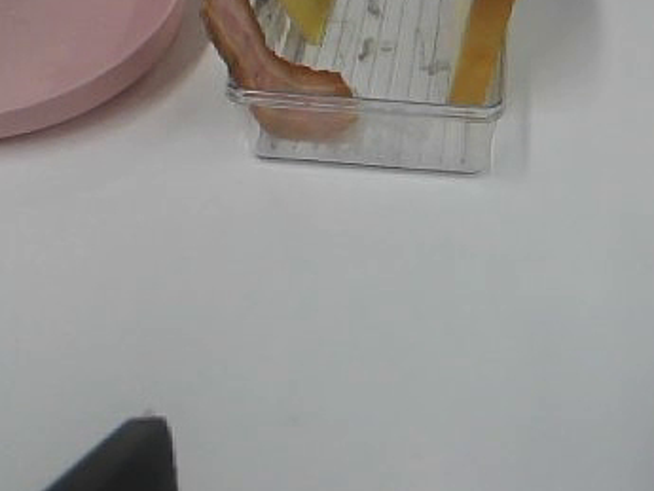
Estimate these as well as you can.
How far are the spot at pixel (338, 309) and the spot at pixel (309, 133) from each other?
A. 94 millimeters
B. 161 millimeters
A.
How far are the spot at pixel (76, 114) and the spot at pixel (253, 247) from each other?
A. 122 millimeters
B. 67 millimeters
A.
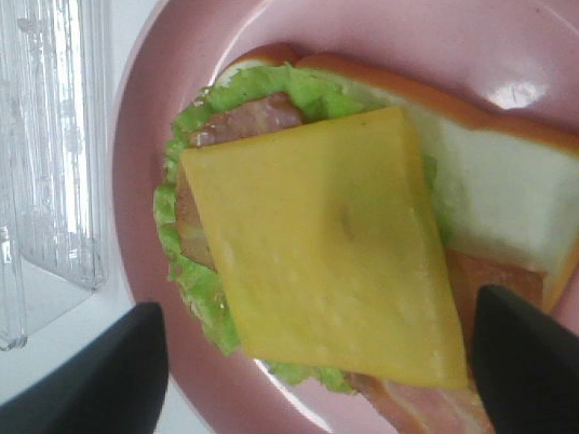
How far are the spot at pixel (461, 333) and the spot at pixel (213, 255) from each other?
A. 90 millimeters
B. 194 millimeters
A.
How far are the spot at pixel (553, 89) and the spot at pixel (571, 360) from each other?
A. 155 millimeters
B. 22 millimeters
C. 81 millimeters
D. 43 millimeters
C.
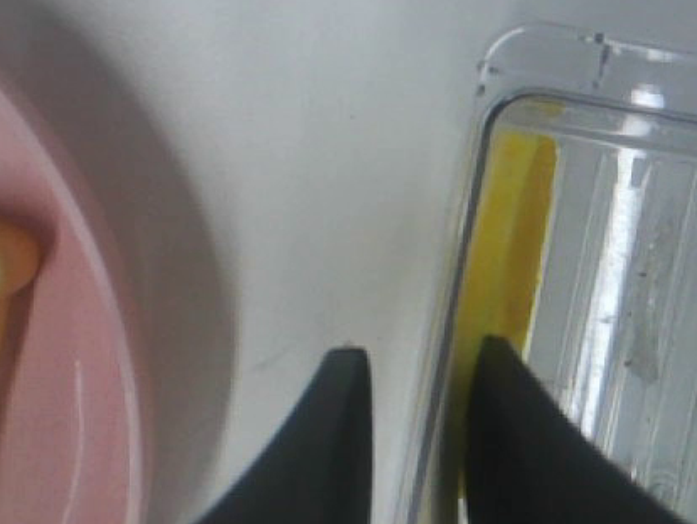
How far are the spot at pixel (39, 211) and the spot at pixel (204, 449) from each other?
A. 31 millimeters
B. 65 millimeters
B.
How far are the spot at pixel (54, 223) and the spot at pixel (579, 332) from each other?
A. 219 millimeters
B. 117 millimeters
B.
